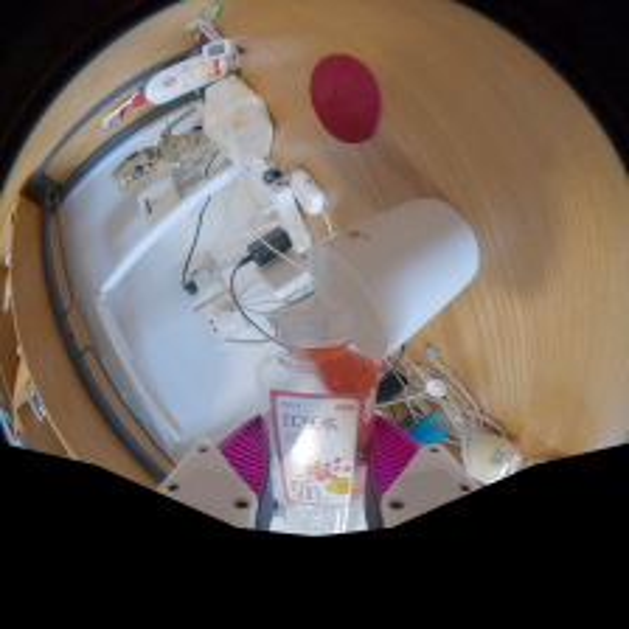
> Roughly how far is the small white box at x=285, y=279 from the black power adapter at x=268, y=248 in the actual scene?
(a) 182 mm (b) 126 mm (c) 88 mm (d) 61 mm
(d)
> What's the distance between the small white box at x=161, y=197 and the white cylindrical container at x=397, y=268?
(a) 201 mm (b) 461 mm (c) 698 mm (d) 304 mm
(b)
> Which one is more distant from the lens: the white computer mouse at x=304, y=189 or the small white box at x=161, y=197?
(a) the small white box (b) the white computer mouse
(a)
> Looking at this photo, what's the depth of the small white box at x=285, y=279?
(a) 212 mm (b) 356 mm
(b)
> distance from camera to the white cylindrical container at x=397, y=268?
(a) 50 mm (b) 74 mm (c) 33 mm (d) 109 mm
(d)
